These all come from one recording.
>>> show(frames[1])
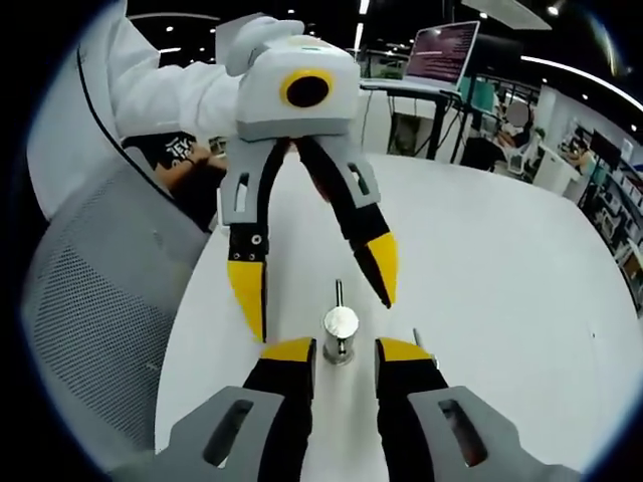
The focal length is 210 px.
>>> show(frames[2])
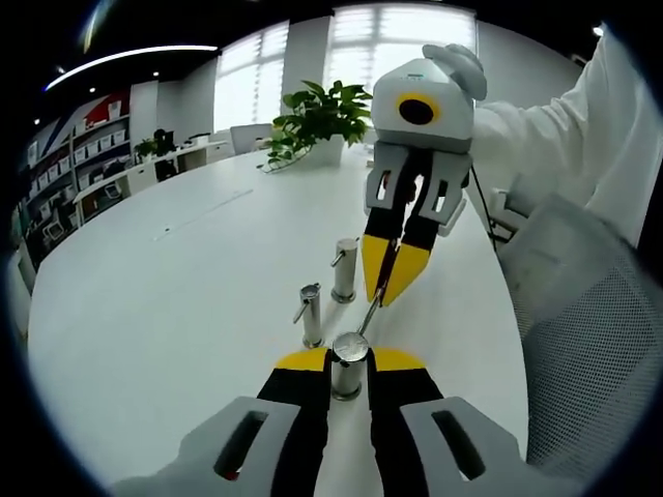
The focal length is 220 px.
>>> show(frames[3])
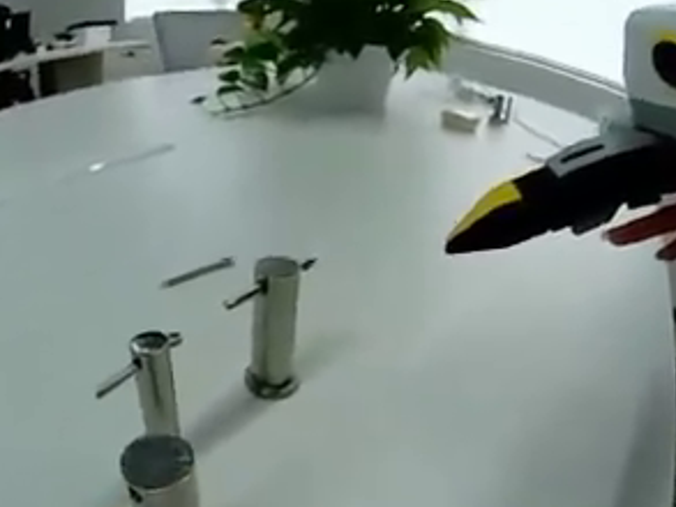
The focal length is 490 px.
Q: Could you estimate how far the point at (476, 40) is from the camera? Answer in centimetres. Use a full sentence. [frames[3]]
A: Relative to the camera, the point at (476, 40) sits at a depth of 223.0 cm.
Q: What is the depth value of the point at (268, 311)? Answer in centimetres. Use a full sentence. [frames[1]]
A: The distance between the camera and the point at (268, 311) comes out to 18.4 cm.
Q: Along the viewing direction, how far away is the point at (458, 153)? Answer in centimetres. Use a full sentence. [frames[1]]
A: The depth of the point at (458, 153) is 164.5 cm.
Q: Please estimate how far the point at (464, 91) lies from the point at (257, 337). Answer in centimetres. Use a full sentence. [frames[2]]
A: As the crow flies, the point at (464, 91) to the point at (257, 337) is 25.5 cm.
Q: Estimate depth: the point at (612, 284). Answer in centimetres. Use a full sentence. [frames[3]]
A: The point at (612, 284) sits 39.7 cm from the camera.
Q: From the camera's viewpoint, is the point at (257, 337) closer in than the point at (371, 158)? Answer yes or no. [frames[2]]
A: yes
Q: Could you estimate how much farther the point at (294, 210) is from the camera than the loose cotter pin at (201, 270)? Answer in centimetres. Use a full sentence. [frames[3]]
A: Behind the loose cotter pin at (201, 270), at a greater camera distance, sits the point at (294, 210), by 10.9 cm.
